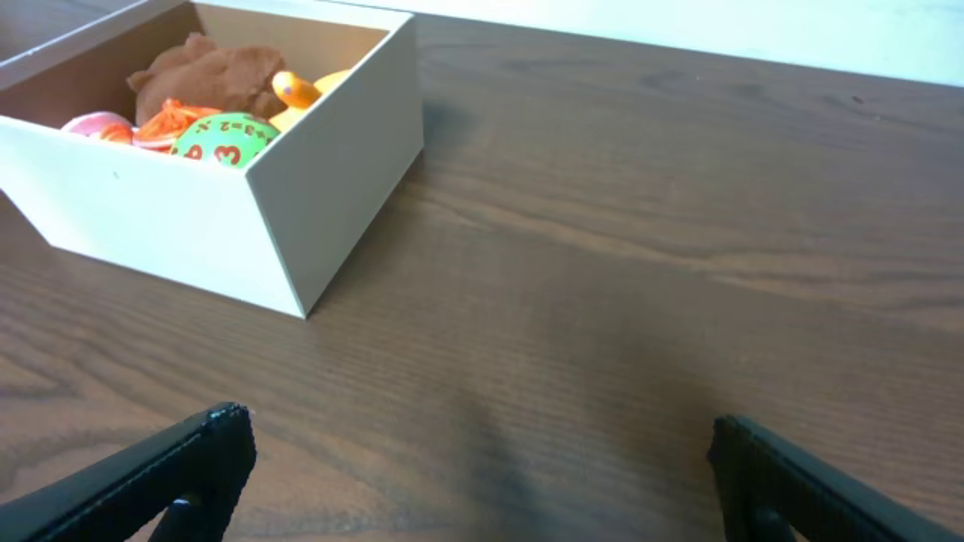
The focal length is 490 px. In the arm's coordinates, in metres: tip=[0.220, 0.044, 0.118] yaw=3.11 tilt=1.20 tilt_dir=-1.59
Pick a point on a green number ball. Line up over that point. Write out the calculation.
Green number ball: pixel (226, 137)
Where the gripper would land: below the image
Offset right in the image ≈ -0.121 m
Offset up in the image ≈ 0.163 m
Image right, in the arm's axes = (cos(yaw), sin(yaw)) = (cos(3.11), sin(3.11)) = (-1.000, 0.032)
Image up, in the arm's axes = (-sin(yaw), cos(yaw)) = (-0.032, -1.000)
Move = offset right × image right + offset up × image up = -0.121 × (-1.000, 0.032) + 0.163 × (-0.032, -1.000) = (0.116, -0.167) m
Goal = tip + move = (0.220, 0.044) + (0.116, -0.167) = (0.336, -0.123) m
Length of the move = √(0.116² + (-0.167)²) = 0.203 m
Already lined up (within 0.02 m)? 0.203 ≥ 0.02, so no
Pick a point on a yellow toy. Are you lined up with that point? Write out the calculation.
Yellow toy: pixel (295, 91)
Where the gripper would land: below the image
Offset right in the image ≈ -0.109 m
Offset up in the image ≈ 0.232 m
Image right, in the arm's axes = (cos(yaw), sin(yaw)) = (cos(3.11), sin(3.11)) = (-1.000, 0.032)
Image up, in the arm's axes = (-sin(yaw), cos(yaw)) = (-0.032, -1.000)
Move = offset right × image right + offset up × image up = -0.109 × (-1.000, 0.032) + 0.232 × (-0.032, -1.000) = (0.102, -0.235) m
Goal = tip + move = (0.220, 0.044) + (0.102, -0.235) = (0.322, -0.191) m
Length of the move = √(0.102² + (-0.235)²) = 0.256 m
Lined up (within 0.02 m)? 0.256 ≥ 0.02, so no
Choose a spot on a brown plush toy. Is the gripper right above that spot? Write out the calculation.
Brown plush toy: pixel (199, 74)
Where the gripper would land: below the image
Offset right in the image ≈ -0.175 m
Offset up in the image ≈ 0.254 m
Image right, in the arm's axes = (cos(yaw), sin(yaw)) = (cos(3.11), sin(3.11)) = (-1.000, 0.032)
Image up, in the arm's axes = (-sin(yaw), cos(yaw)) = (-0.032, -1.000)
Move = offset right × image right + offset up × image up = -0.175 × (-1.000, 0.032) + 0.254 × (-0.032, -1.000) = (0.167, -0.260) m
Goal = tip + move = (0.220, 0.044) + (0.167, -0.260) = (0.387, -0.216) m
Length of the move = √(0.167² + (-0.260)²) = 0.309 m
Lined up (within 0.02 m)? 0.309 ≥ 0.02, so no
